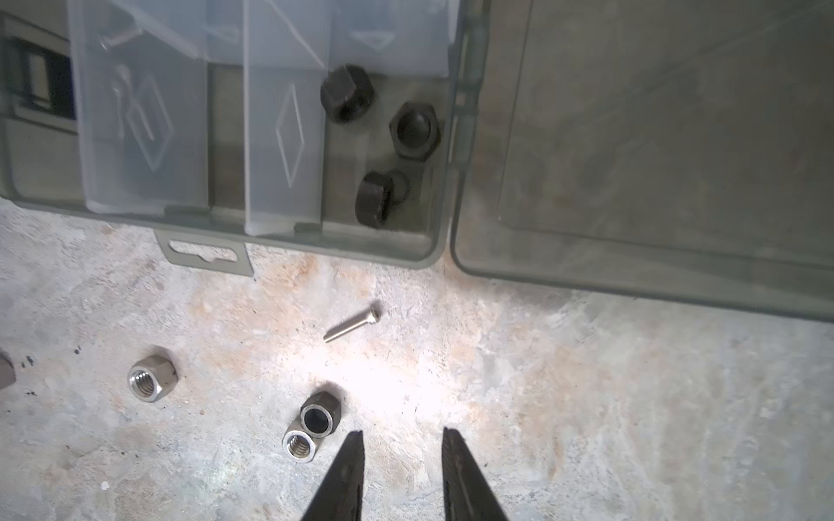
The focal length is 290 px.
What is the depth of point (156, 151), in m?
0.133
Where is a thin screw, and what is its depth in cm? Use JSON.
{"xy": [352, 326], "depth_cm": 16.4}
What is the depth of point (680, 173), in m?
0.127
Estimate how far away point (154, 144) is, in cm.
13.1
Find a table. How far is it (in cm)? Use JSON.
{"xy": [587, 407], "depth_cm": 15.2}
